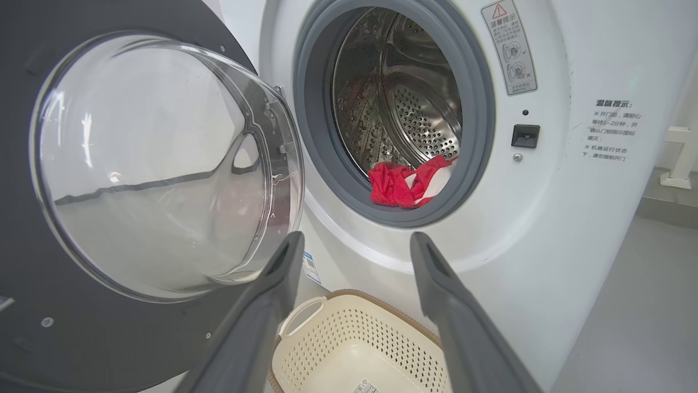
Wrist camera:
Out of the spot at pixel (130, 290) and the basket at pixel (328, 349), closest to the camera is the spot at pixel (130, 290).
The spot at pixel (130, 290) and the spot at pixel (534, 219) sit about 409 mm from each other.
From the look of it, the spot at pixel (315, 219) is 600 mm from the camera.
The estimated distance from the spot at pixel (366, 367) to the basket at pixel (328, 349) is 94 mm.
From the viewpoint of this photo, the spot at pixel (366, 367) is 578 mm away.
The picture puts the spot at pixel (361, 200) at a depth of 508 mm.
The actual distance between the spot at pixel (609, 362) and the spot at pixel (361, 200) is close to 591 mm.
